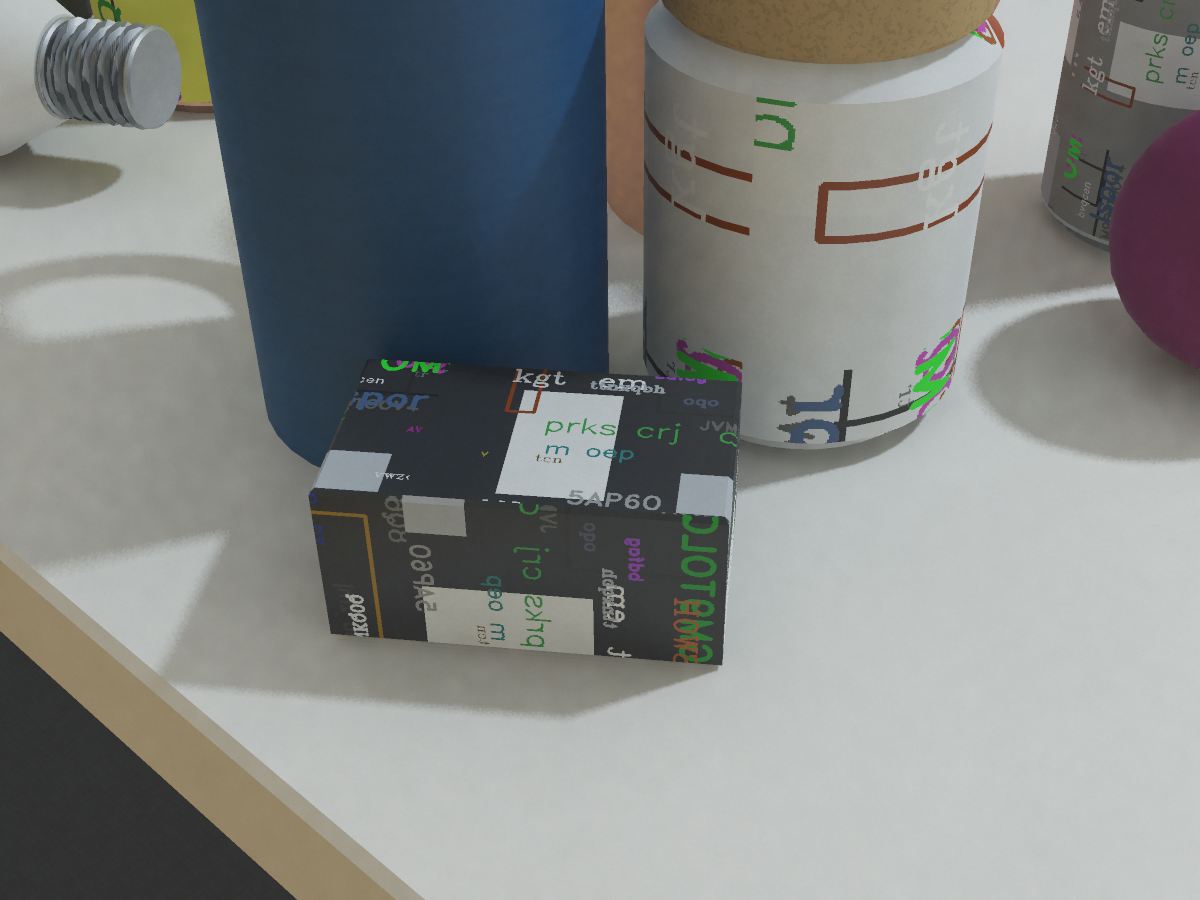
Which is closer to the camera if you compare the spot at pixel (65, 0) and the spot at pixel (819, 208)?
the spot at pixel (819, 208)
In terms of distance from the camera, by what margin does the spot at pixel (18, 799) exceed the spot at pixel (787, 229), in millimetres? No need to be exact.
roughly 882 millimeters
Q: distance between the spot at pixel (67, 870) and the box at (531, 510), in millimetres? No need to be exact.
roughly 977 millimeters
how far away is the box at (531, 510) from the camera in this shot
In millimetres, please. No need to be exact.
roughly 244 millimeters
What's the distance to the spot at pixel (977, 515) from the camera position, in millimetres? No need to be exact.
roughly 290 millimeters
